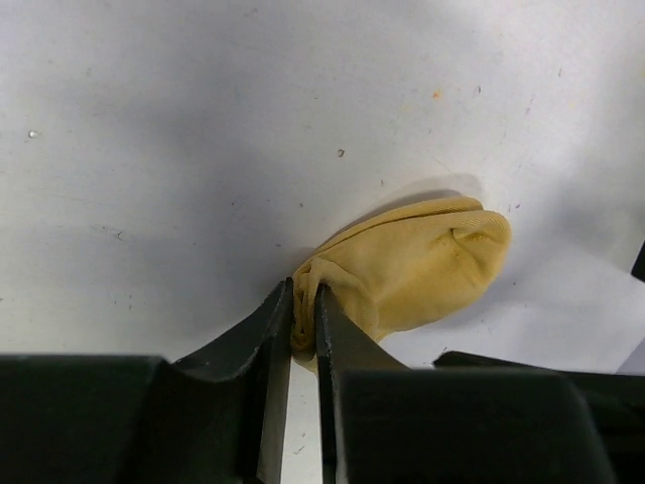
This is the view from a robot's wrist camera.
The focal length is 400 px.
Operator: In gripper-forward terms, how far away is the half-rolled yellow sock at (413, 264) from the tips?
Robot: 2.2 centimeters
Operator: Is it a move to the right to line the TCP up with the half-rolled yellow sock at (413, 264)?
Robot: yes
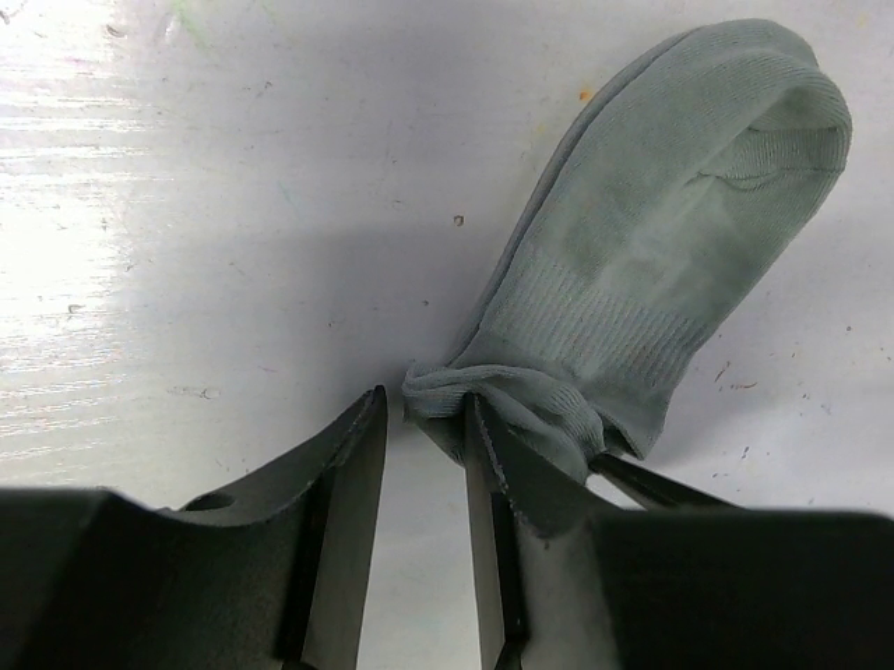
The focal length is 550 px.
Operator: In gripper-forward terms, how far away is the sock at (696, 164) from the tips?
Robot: 4.2 centimeters
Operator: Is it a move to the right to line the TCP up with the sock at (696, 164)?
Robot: yes
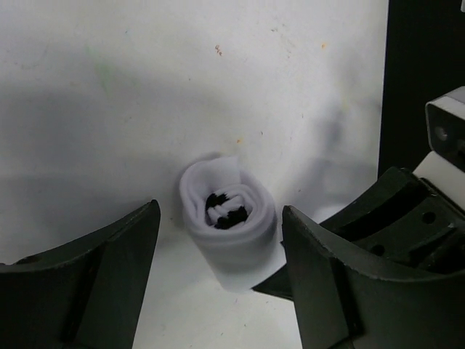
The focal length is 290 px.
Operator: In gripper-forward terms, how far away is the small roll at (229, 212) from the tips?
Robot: 0.8 centimeters
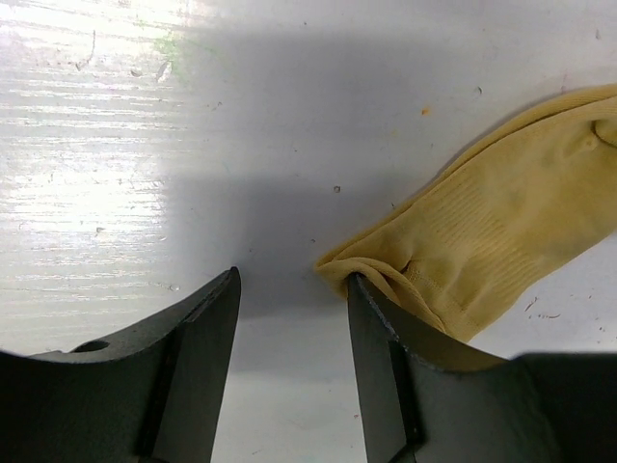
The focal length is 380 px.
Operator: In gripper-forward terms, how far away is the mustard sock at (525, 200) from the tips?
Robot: 2.8 centimeters
